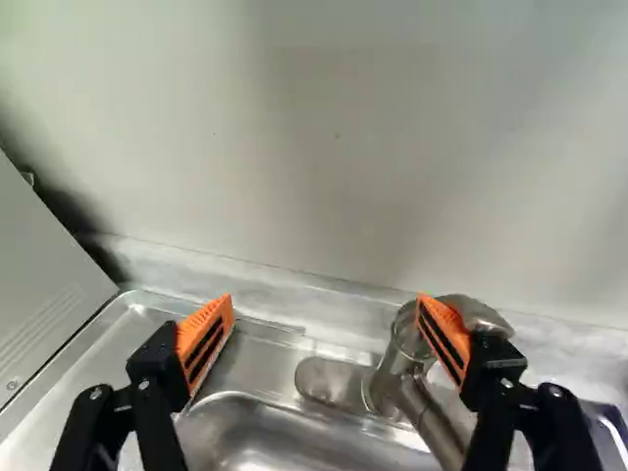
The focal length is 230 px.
Is the point at (206, 151) more distant from the camera than 55 cm? Answer: no
Quick check: how far is the point at (204, 387) from the point at (533, 17)? Tell me briefly. Answer: 49.4 cm or so.
Kindly provide the distance between the point at (564, 211) and the point at (206, 151). Tell me briefly. Answer: I'd say 36.0 cm.
Give the range difference of the point at (356, 199) relative to the point at (533, 17). Tell me briefly. Answer: Around 11.7 cm, I think.
What distance is the point at (237, 323) from the camera at? Tell me briefly. Answer: I'd estimate 40.1 cm.
From the camera's point of view, which is nearer: the point at (564, 211) or the point at (204, 387)? Tell me briefly. Answer: Pretty sure it's the point at (564, 211).
what is distance between the point at (356, 199) and the point at (237, 323)
Tell me briefly. Answer: 29.8 cm or so.
